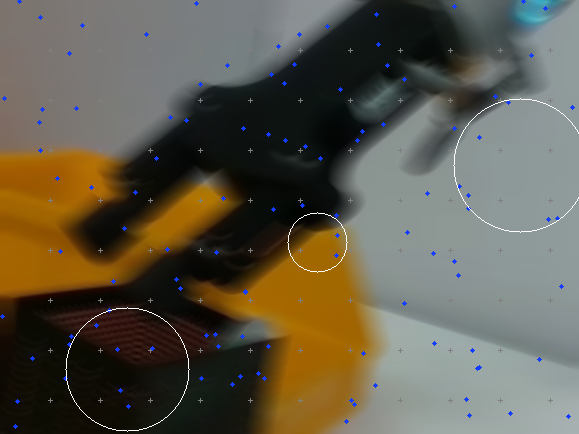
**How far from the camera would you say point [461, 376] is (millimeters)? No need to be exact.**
727

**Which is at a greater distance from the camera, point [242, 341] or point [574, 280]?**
point [574, 280]

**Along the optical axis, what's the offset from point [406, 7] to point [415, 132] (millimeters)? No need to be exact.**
524

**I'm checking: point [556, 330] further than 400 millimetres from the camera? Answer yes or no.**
Yes.

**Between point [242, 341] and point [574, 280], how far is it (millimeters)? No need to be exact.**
544

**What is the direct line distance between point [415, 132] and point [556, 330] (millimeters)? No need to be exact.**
207

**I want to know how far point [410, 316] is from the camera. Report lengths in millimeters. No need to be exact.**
898

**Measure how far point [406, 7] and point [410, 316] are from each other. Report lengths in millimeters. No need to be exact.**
573

